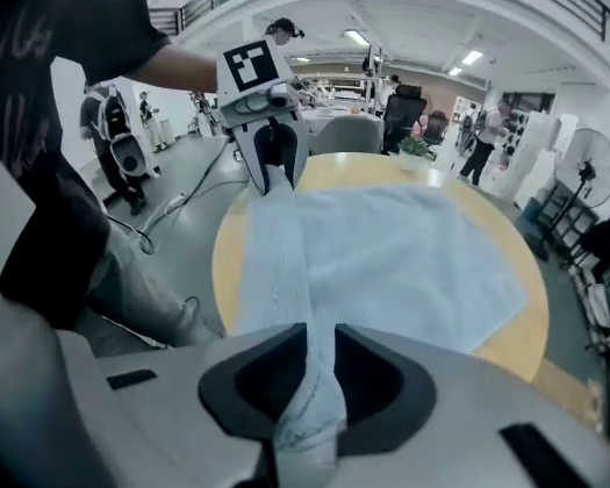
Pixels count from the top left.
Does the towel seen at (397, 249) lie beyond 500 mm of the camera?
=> No.
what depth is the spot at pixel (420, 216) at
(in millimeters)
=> 258 mm.
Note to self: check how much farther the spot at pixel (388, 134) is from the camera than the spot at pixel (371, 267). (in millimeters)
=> 1488 mm.
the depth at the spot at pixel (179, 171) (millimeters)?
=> 2410 mm.
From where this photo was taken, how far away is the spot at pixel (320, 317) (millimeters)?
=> 162 mm.
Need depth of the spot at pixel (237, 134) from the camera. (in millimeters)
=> 206 mm.
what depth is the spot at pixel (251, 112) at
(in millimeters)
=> 195 mm.
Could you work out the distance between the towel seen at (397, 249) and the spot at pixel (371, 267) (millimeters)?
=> 52 mm.
